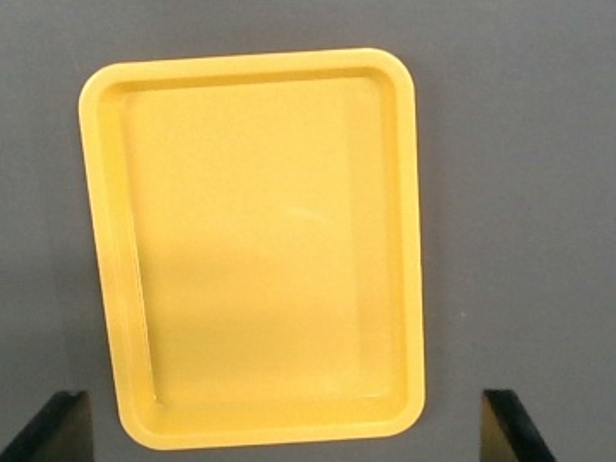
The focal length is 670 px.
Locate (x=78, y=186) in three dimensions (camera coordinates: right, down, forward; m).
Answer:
(-0.197, -0.039, 0.569)

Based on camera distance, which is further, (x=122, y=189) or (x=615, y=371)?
(x=615, y=371)

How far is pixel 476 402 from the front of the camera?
2.024 ft

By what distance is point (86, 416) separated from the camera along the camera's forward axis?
153 mm

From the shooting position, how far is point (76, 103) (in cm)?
55.1

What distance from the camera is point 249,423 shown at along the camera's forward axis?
60.5 centimetres

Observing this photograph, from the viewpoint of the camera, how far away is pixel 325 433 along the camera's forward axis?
0.600 metres

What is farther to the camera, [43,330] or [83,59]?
[43,330]

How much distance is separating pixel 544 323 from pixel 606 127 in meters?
0.180

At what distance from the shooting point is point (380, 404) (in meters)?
0.609

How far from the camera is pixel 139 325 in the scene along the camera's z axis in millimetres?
587

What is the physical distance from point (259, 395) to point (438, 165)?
26.2 centimetres

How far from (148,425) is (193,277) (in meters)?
0.137

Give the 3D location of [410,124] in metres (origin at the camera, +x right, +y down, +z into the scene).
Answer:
(0.082, -0.085, 0.524)

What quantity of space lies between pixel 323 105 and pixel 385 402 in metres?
0.271

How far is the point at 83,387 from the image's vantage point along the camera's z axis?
0.618m

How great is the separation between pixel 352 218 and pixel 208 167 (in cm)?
13.0

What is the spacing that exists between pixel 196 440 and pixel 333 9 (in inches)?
15.25

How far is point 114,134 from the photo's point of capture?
1.784 feet

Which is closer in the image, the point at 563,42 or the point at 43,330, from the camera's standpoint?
the point at 563,42

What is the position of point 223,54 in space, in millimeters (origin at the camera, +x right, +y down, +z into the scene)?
(-69, -145, 537)
